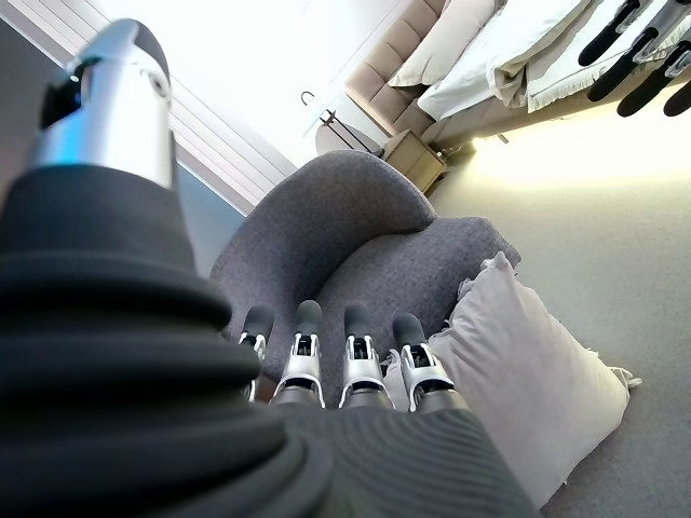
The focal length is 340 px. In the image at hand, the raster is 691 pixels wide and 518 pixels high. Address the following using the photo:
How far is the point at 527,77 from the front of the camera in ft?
4.270

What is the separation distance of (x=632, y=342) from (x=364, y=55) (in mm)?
2175

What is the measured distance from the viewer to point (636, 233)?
89.0 cm

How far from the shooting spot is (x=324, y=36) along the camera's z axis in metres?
2.124

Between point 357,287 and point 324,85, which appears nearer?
point 357,287

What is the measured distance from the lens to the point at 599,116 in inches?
50.28

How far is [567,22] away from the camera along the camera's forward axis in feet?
3.512

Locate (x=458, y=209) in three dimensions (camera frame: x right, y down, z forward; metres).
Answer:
(0.699, -0.136, 1.725)

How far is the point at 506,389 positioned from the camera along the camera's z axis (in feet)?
1.942

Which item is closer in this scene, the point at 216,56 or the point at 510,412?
the point at 510,412

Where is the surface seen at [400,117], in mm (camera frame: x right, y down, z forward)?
(553, -840, 2381)

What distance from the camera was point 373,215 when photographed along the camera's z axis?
1.094 m

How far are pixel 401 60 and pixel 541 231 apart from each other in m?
1.693

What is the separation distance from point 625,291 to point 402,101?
1.911 metres

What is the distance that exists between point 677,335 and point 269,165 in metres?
1.995

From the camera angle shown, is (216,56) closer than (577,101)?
No

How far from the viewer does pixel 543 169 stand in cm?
138.6
